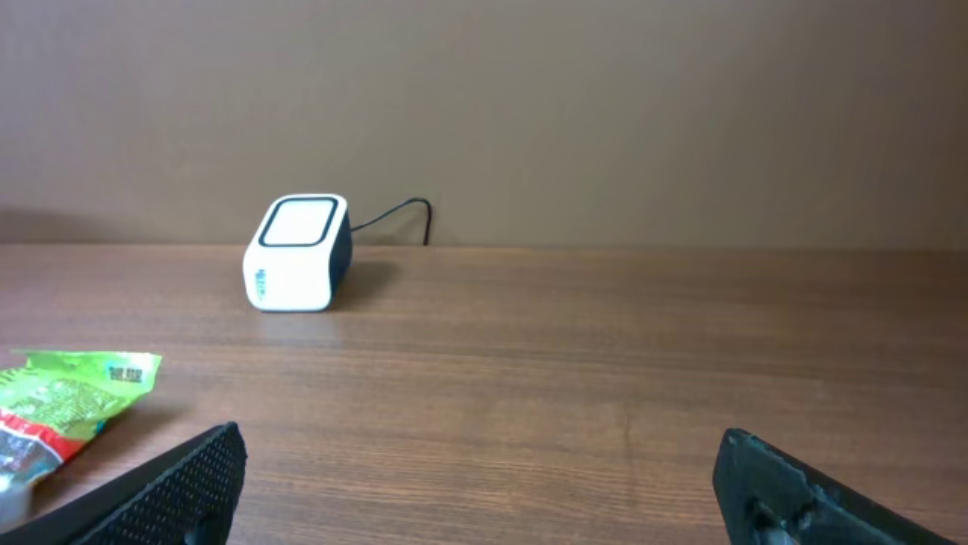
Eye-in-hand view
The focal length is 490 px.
How far is the green snack packet from the end effector fingertips?
=> 38.4 centimeters, roughly.
